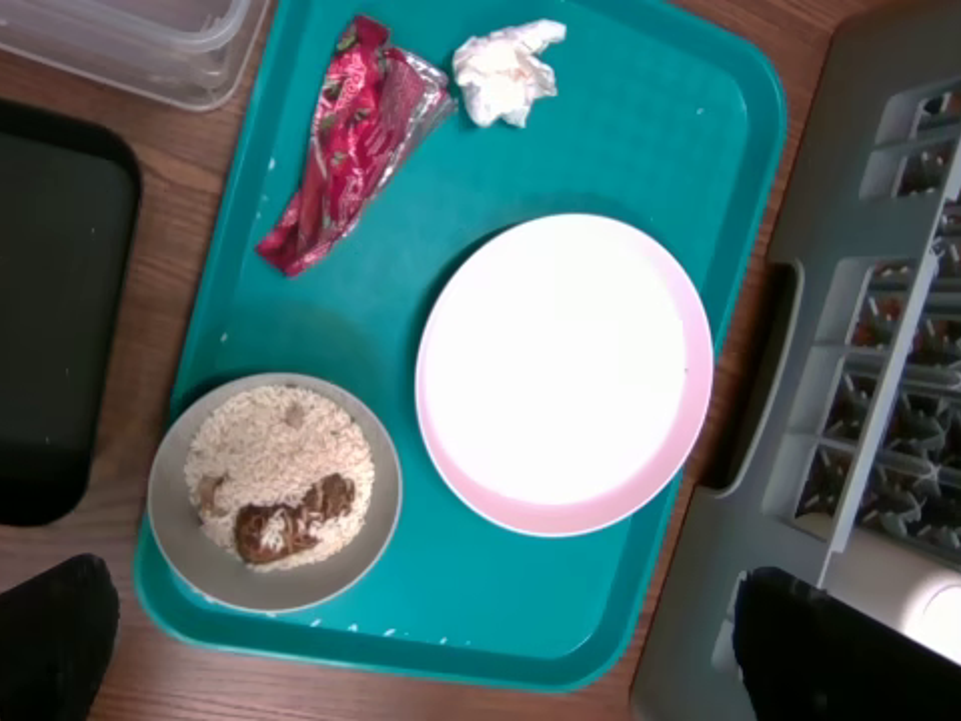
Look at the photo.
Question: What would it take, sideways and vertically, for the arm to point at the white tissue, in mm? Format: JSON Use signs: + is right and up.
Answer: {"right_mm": 39, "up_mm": 56}

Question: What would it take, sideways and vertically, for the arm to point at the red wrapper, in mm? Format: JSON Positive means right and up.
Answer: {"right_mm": -23, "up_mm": 45}

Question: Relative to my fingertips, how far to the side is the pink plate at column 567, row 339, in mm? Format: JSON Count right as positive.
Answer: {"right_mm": 82}

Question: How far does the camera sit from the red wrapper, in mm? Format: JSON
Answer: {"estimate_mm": 330}

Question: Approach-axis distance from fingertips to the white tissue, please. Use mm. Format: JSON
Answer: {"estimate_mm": 298}

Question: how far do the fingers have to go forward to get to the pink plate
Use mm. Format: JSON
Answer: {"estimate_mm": 283}

